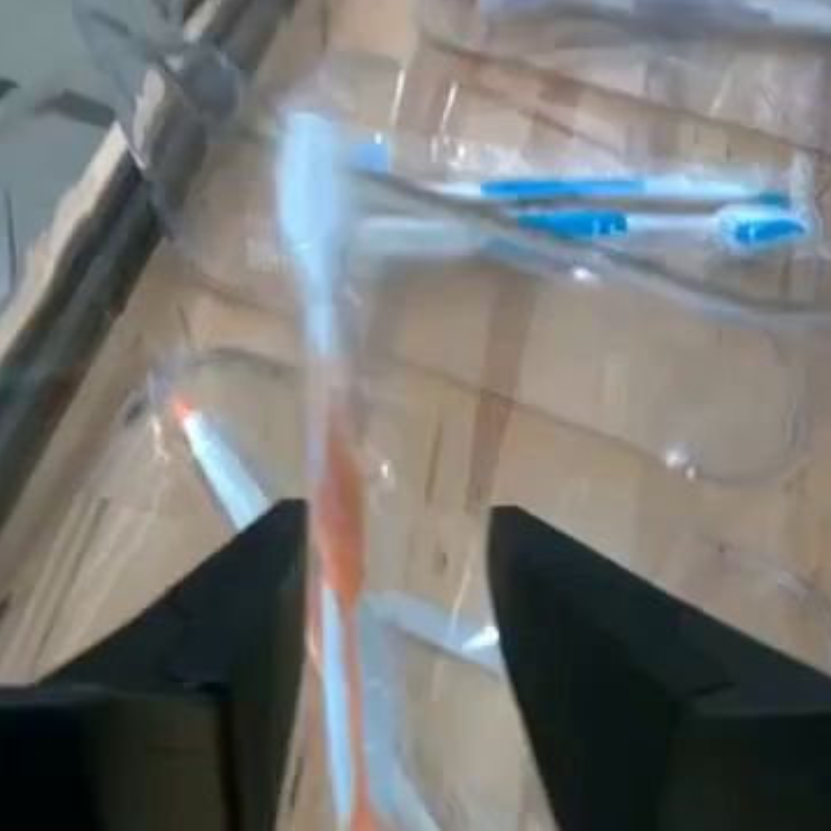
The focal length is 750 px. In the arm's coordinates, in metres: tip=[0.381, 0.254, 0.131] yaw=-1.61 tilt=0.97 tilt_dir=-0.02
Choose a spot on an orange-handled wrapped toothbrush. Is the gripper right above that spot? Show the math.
Orange-handled wrapped toothbrush: at (337, 493)
Where the gripper would land: (390, 732)
Gap right in the image ≈ -0.014 m
Gap up in the image ≈ 0.070 m
Image right, in the arm's axes = (cos(yaw), sin(yaw)) = (cos(-1.61), sin(-1.61)) = (-0.039, -0.999)
Image up, in the arm's axes = (-sin(yaw), cos(yaw)) = (0.999, -0.039)
Move = gap right × image right + gap up × image up = -0.014 × (-0.039, -0.999) + 0.070 × (0.999, -0.039) = (0.070, 0.011) m
Goal = tip + move = (0.381, 0.254) + (0.070, 0.011) = (0.451, 0.265) m
Distance to move = √(0.070² + 0.011²) = 0.071 m
Lined up (within 0.02 m)? 0.071 ≥ 0.02, so no
